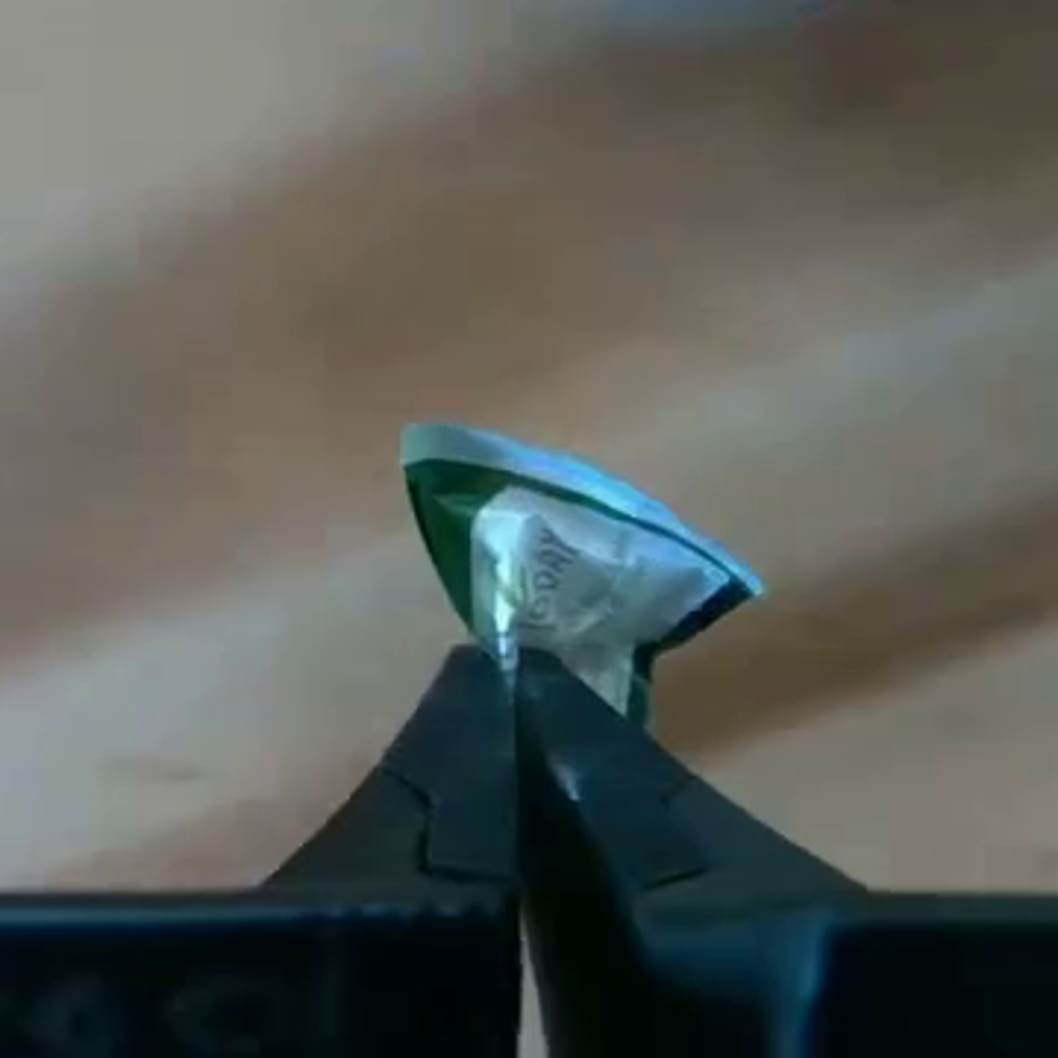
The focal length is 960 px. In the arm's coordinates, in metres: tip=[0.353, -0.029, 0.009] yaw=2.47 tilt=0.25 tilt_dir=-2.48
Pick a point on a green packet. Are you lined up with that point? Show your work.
Green packet: pixel (580, 574)
Where the gripper would land: (503, 679)
Error right in the picture: about 0.007 m
Error up in the picture: about 0.015 m
Picture right, in the arm's axes = (cos(yaw), sin(yaw)) = (cos(2.47), sin(2.47)) = (-0.783, 0.622)
Picture up, in the arm's axes = (-sin(yaw), cos(yaw)) = (-0.622, -0.783)
Move = error right * picture right + error up * picture up = 0.007 * (-0.783, 0.622) + 0.015 * (-0.622, -0.783) = (-0.015, -0.007) m
Target = tip + move = (0.353, -0.029) + (-0.015, -0.007) = (0.338, -0.036) m
Distance to move = sqrt((-0.015)^2 + (-0.007)^2) = 0.017 m
Lined up (within 0.02 m)? 0.017 < 0.02, so yes
